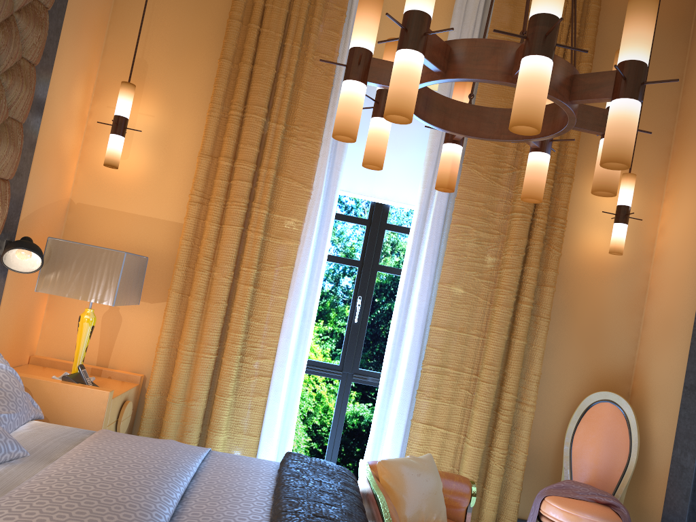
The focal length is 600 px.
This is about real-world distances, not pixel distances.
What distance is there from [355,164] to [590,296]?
185cm

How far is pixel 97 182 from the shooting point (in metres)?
3.90

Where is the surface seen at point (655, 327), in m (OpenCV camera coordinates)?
(2.03, 0.36, 3.97)

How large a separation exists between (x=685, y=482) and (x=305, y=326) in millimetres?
2355

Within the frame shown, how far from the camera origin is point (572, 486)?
3.66m

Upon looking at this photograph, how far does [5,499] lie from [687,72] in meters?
4.64

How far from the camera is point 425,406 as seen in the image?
386 centimetres

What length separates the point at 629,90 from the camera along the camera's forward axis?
1.80 m

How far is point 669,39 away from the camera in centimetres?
422

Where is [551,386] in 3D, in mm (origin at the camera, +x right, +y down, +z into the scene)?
(1375, 761, 4070)

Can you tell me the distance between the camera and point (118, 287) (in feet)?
10.5

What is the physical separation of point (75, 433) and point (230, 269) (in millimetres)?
1303

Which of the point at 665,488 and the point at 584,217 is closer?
the point at 665,488

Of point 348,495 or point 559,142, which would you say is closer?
point 348,495

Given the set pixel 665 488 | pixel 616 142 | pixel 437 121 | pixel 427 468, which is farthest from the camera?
pixel 665 488

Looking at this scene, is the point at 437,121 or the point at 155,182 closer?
the point at 437,121

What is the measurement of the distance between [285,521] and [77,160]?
2.85m

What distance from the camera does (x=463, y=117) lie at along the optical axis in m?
2.44

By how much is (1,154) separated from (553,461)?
12.2 ft

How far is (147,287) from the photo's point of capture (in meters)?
3.90

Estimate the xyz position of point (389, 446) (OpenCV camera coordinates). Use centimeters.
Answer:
(26, 109, 381)

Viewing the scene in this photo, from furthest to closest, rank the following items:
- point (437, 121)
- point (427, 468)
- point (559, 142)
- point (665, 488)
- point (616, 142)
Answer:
point (559, 142) > point (665, 488) > point (427, 468) > point (437, 121) > point (616, 142)

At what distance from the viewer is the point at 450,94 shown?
4.00 m
